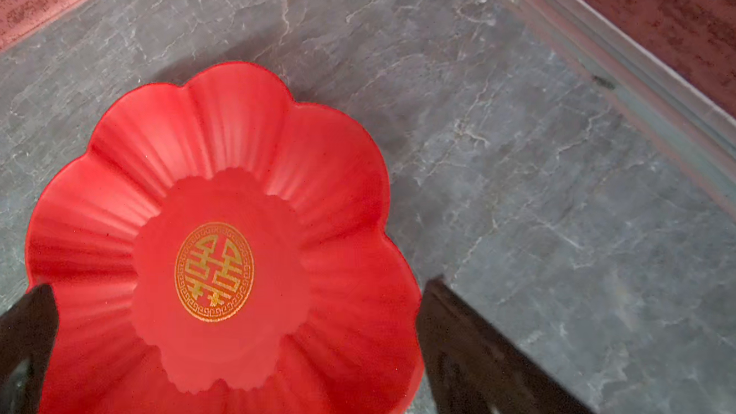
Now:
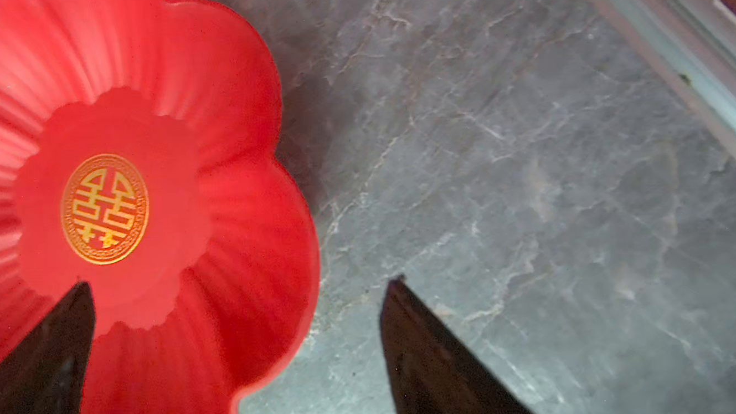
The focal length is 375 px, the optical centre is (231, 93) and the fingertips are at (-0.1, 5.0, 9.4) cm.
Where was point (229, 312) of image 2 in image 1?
[330, 378]
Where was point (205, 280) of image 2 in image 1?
[306, 347]
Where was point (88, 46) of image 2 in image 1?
[217, 133]
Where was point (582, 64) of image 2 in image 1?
[648, 191]
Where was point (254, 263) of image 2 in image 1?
[357, 333]
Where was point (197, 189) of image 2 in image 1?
[300, 262]
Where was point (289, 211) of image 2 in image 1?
[397, 280]
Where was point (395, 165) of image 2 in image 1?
[481, 262]
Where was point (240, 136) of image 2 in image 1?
[346, 216]
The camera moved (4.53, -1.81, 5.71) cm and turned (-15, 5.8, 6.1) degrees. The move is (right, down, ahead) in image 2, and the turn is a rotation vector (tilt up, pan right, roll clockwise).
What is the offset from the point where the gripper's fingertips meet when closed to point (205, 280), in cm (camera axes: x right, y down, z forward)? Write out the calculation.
Same point in image 1: (306, 347)
Lens distortion: small
Corrected for the turn = (306, 347) rotated by (15, -5.8, -6.1) degrees = (278, 214)
Parallax in x = 278 − 205 = 73 px
Pixels from centre = 278 − 231 = 47 px
Depth = (focal length × move right − pixels from centre × move ahead) ÷ parallax = (375 × 4.53 − 47 × 5.71) ÷ 73 = (1698.75 − 268.37) ÷ 73 = 1430.38 ÷ 73 = 19.6 cm
Right of the camera ≈ -1.4 cm
Down from the camera ≈ 9.2 cm
Offset = (right, down, depth) − fingertips = (-1.4, 9.2, 19.6) − (-0.1, 5.0, 9.4) = (-1.3, 4.2, 10.2) cm
Between the fingers? no
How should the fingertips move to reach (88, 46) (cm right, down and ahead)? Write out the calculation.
Same point in image 1: (217, 133)
Lens distortion: small
Corrected for the turn = (217, 133) rotated by (15, -5.8, -6.1) degrees = (177, 38)
Parallax in x = 177 − 88 = 89 px
Pixels from centre = 177 − 231 = -54 px
Depth = (focal length × move right − pixels from centre × move ahead) ÷ parallax = (375 × 4.53 − (-54) × 5.71) ÷ 89 = (1698.75 − (-308.34)) ÷ 89 = 2007.09 ÷ 89 = 22.6 cm
Right of the camera = (x − centre x) × depth ÷ focal length = (88 − 231) × 22.6 ÷ 375 = -8.6 cm
Down from the camera = (y − centre y) × depth ÷ focal length = (46 − 93) × 22.6 ÷ 375 = -2.8 cm
Offset = (right, down, depth) − fingertips = (-8.6, -2.8, 22.6) − (-0.1, 5.0, 9.4) = (-8.5, -7.8, 13.2) cm
Between the fingers? no
